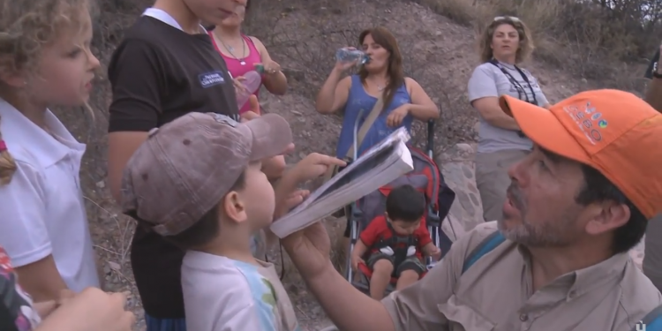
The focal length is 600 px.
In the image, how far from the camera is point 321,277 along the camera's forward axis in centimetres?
187

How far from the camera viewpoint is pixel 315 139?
655cm

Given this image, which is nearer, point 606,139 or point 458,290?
point 606,139

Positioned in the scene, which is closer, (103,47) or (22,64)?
(22,64)

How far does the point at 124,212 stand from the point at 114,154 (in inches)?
11.1

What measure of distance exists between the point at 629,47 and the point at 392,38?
8843mm

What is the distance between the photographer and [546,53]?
10.7 meters

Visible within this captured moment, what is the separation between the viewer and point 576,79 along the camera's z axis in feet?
34.3

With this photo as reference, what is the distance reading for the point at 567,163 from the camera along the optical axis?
5.41ft

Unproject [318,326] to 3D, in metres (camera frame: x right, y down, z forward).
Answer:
(-0.09, 1.11, 4.16)

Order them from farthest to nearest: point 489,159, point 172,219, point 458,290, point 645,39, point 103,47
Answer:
point 645,39 > point 103,47 > point 489,159 > point 458,290 > point 172,219

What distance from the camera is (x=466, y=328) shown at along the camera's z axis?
174 cm

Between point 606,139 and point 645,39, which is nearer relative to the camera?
point 606,139

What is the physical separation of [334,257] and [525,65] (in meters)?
6.61

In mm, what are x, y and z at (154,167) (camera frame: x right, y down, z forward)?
(-422, 4, 1438)

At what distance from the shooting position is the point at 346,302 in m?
1.89

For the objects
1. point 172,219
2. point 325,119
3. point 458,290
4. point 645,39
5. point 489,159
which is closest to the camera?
point 172,219

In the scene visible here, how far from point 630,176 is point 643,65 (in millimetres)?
11521

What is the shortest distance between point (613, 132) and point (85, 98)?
1.50m

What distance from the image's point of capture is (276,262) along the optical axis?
454 cm

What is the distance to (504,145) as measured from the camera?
13.6 ft

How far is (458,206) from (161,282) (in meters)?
4.48

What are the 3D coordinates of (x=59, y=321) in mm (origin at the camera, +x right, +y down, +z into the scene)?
(-503, 290, 1118)
